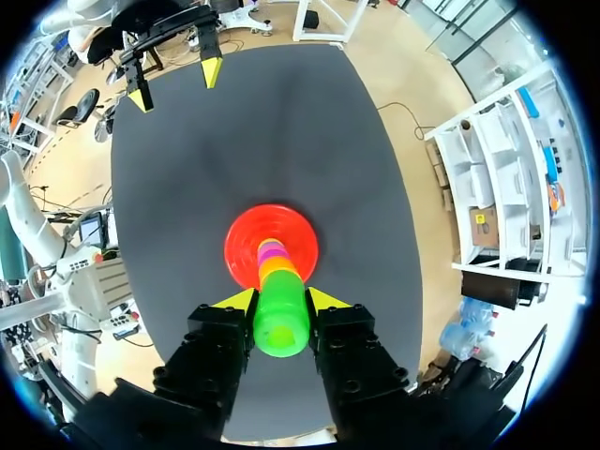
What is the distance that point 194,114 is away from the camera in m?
0.36

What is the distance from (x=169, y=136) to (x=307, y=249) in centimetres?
38.0

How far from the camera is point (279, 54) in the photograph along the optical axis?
0.39 meters

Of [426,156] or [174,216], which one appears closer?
[174,216]

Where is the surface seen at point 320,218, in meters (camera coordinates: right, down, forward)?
(0.060, 0.000, 0.377)

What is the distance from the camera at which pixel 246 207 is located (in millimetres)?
365

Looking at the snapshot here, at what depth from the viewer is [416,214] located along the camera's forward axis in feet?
3.82

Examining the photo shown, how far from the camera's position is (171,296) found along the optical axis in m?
0.34

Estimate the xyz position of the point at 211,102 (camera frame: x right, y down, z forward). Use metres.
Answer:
(-0.173, -0.261, 0.366)

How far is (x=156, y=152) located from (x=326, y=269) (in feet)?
1.45

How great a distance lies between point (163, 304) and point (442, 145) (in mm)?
1734

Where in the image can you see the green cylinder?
(280, 326)

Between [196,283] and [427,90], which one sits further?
[427,90]

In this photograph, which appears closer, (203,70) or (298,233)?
(203,70)

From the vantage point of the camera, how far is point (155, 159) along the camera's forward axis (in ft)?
1.14

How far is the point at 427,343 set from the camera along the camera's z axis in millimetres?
1152

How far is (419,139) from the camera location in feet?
3.93

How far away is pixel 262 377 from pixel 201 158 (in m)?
0.50
